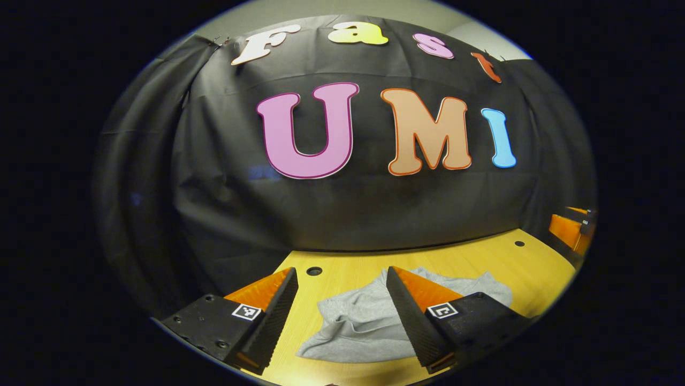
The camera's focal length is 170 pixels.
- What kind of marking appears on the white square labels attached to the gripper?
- The labels bear black-and-white square fiducial-style patterns.
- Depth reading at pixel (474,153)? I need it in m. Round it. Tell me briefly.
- In camera coordinates, pixel (474,153) has a depth of 0.41 meters.
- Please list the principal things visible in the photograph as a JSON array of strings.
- ["wooden table", "grey cloth", "gripper jaws", "black fabric backdrop", "colourful letters"]
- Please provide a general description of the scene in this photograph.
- A wide-angle view shows the two jaws of a gripper above a light wooden table on which a crumpled grey cloth lies. Behind the table hangs a black fabric backdrop decorated with large colourful letters. The image is framed by a dark, rounded border.
